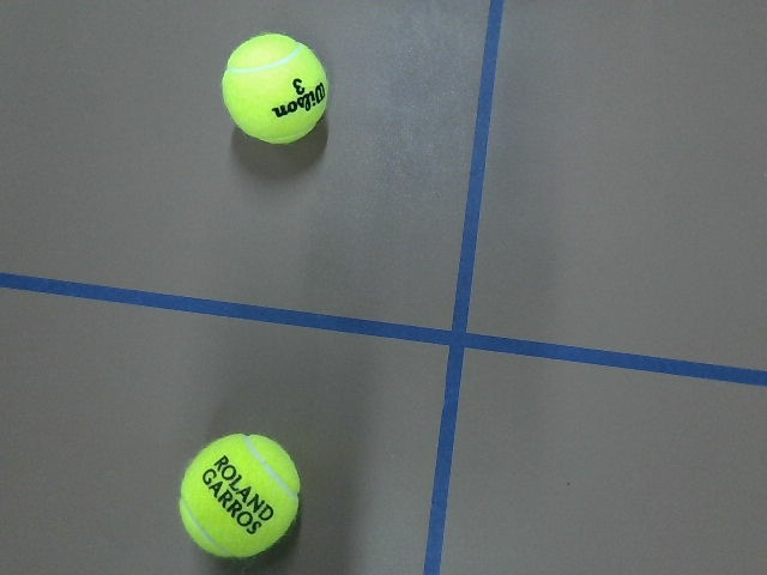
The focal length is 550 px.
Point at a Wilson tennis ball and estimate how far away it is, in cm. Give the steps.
Position in the image: (276, 80)
Opposite edges: (225, 71), (325, 105)
Apparent span = √((325 − 225)² + (105 − 71)²) = 106 px
Physical span ≈ 6.6 cm
Depth = focal length × physical span ÷ apparent span = 550 × 6.6 ÷ 106 = 34.2 cm
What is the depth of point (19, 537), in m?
0.363
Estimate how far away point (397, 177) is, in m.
0.397
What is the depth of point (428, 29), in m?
0.415
